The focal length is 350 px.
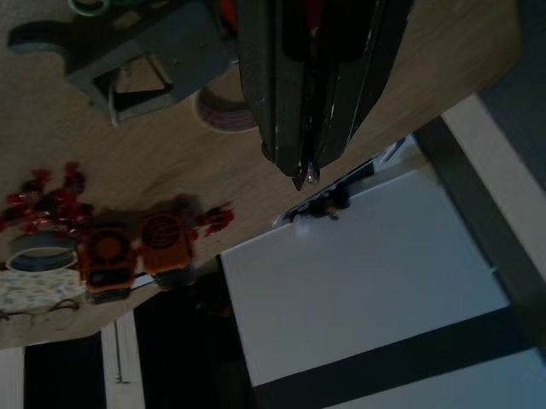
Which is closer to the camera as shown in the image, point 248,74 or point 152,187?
point 248,74

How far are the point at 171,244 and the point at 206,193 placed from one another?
0.083 meters

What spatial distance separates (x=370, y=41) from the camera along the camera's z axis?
2.51 inches

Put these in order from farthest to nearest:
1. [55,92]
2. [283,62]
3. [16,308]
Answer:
[16,308]
[55,92]
[283,62]

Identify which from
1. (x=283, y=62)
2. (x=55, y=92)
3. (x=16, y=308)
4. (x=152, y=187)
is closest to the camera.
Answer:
(x=283, y=62)

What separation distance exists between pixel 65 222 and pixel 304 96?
40.1 centimetres

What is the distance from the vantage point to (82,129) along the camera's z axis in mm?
292

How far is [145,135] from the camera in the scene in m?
0.327

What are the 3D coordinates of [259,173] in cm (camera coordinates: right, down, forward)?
(-1.9, -3.8, 48.4)

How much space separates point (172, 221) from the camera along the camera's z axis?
46.6cm

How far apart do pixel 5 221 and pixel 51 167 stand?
99 millimetres

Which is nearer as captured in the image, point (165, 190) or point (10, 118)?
point (10, 118)

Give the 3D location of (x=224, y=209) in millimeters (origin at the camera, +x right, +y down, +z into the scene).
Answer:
(-77, 14, 547)

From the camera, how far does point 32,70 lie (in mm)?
220

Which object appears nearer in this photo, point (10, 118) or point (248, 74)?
point (248, 74)

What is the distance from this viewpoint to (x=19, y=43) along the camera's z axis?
0.188m

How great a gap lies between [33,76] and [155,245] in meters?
0.259

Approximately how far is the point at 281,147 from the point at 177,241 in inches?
15.41

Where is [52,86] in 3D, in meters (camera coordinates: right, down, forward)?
(-0.152, -0.079, 0.237)

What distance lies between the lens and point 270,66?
0.221 ft

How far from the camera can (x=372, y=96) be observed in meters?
0.078

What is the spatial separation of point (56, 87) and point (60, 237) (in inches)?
8.71

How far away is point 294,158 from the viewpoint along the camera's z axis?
94 millimetres
